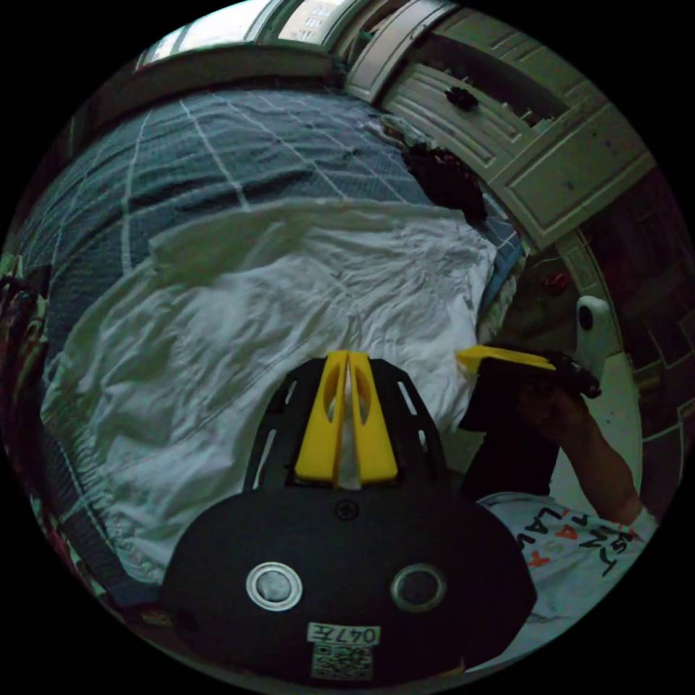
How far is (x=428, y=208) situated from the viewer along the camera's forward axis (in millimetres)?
491

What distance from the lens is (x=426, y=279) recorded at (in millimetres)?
370

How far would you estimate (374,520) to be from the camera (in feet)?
0.144

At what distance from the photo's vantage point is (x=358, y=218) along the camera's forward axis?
33.0cm

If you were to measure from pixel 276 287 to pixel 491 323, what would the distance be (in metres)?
0.567

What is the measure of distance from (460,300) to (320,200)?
0.340 m

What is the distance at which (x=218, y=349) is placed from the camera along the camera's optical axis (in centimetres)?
17.9

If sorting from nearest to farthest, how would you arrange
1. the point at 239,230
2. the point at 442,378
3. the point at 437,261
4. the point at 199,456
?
the point at 199,456 < the point at 239,230 < the point at 442,378 < the point at 437,261

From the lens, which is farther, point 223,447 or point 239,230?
point 239,230

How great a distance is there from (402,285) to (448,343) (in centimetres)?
12.6

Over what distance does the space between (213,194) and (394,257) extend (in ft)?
1.200

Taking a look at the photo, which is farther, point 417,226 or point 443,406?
point 417,226

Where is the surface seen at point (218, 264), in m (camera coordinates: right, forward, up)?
(-0.157, 0.203, 0.108)

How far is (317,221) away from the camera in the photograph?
28.5 cm

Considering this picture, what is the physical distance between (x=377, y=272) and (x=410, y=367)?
163 mm

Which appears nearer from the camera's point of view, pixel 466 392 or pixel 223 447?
pixel 223 447

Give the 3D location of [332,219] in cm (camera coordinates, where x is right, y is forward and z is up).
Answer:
(-2.7, 30.0, 22.5)

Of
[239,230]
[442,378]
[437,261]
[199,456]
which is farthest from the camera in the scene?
[437,261]

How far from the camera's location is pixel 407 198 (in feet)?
1.691

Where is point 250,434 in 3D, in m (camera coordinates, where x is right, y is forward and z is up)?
(-0.094, 0.175, -0.077)

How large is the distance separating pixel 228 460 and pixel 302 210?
1.110ft

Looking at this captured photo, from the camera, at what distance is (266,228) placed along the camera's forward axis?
0.234m

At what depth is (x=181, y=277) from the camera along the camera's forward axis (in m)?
0.172
